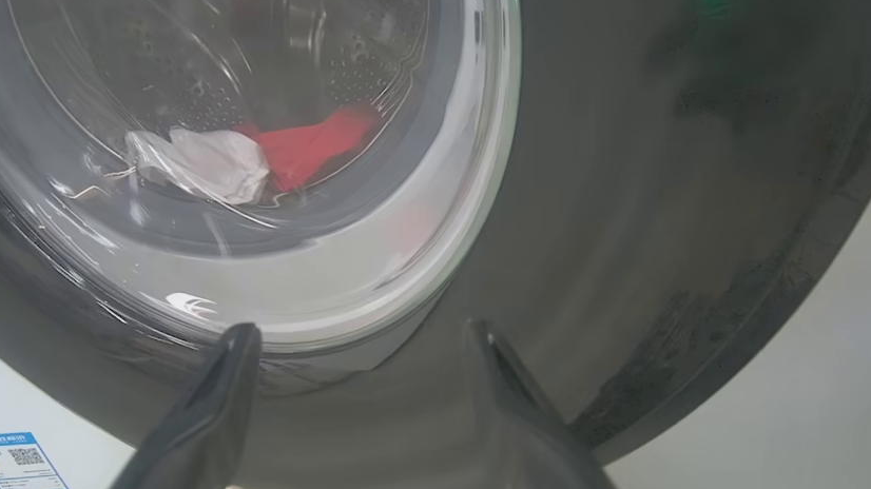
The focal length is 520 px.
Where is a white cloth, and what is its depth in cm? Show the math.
Position in the image: (213, 162)
Opposite edges: (132, 161), (268, 169)
Span in pixels = √((268 − 132)² + (169 − 161)²) = 136 px
Actual span ≈ 11.0 cm
Depth = focal length × actual span ÷ span in pixels = 520 × 11.0 ÷ 136 = 42.1 cm
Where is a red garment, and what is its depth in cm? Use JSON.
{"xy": [297, 147], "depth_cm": 44.2}
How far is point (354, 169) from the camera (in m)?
0.428
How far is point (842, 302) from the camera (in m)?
0.896
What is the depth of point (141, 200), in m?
0.416
